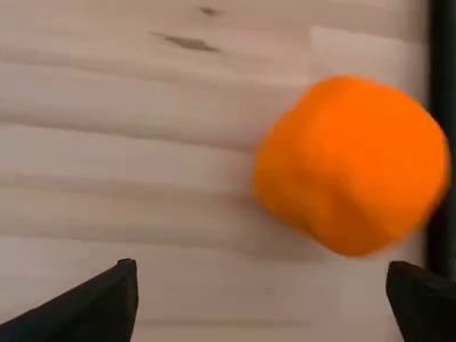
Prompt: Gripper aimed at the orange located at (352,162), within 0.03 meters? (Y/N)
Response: N

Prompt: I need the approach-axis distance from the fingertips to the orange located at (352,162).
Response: 0.036 meters

